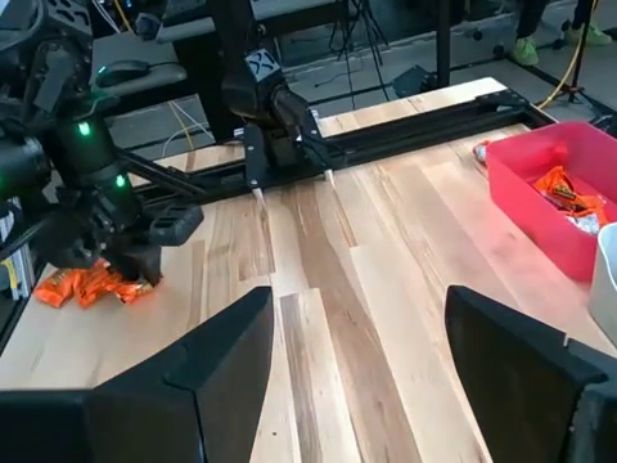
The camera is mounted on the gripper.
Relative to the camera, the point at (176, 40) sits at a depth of 36 in.
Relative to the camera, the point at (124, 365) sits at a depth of 17 in.
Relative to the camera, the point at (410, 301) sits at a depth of 16 in.
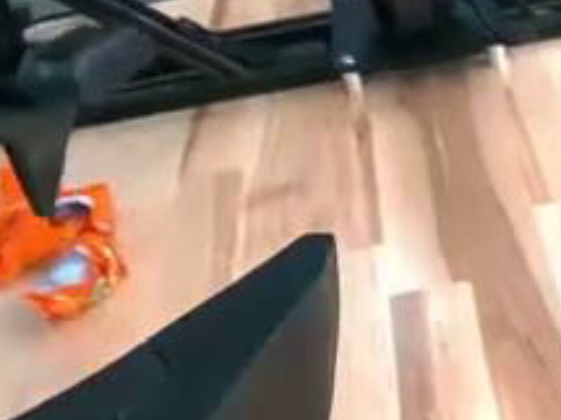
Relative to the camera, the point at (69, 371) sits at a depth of 19 in.
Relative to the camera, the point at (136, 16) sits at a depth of 24 in.
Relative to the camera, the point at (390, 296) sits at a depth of 18 in.
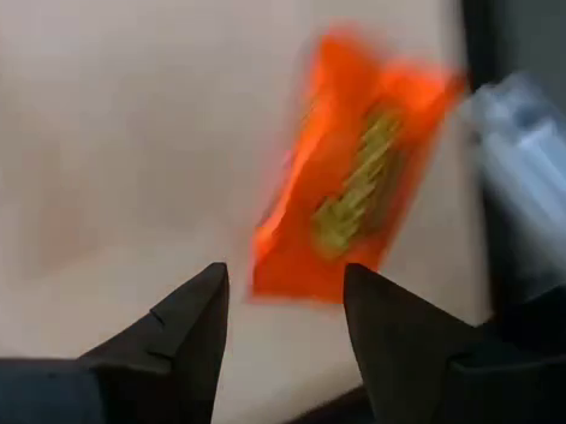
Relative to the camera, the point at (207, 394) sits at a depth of 3 in.
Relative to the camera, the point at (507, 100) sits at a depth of 6 in.
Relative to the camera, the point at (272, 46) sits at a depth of 5 in.
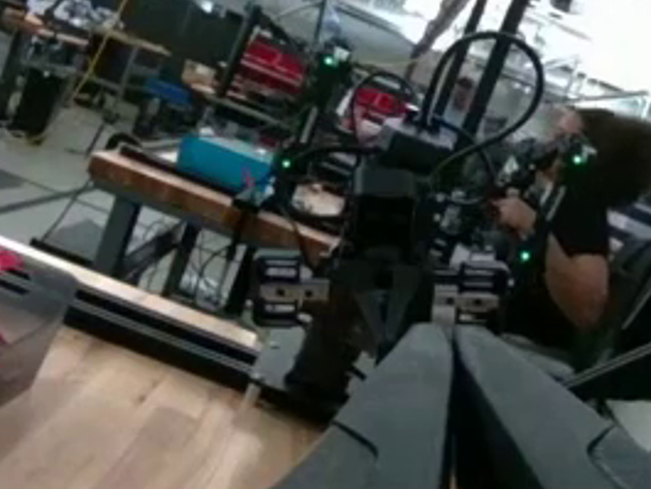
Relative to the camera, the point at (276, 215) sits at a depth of 74 in.
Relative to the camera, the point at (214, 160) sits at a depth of 79 in.
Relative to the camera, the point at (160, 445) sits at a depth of 23 in.
